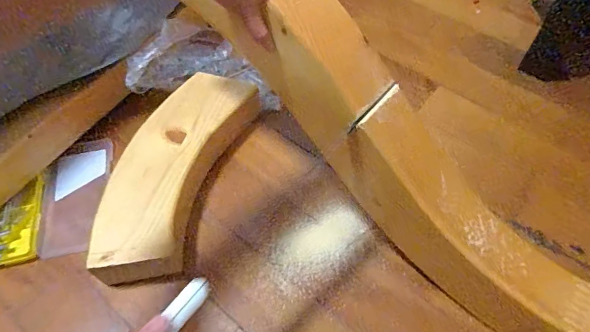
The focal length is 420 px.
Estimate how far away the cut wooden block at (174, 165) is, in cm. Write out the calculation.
Opposite edges: (213, 75), (111, 285)
Physical size ≈ 34.7 cm
Size in pixels = √((213 - 111)² + (285 - 75)²) = 233 px
Depth = focal length × physical size / size in pixels = 420 × 34.7 / 233 = 62.5 cm
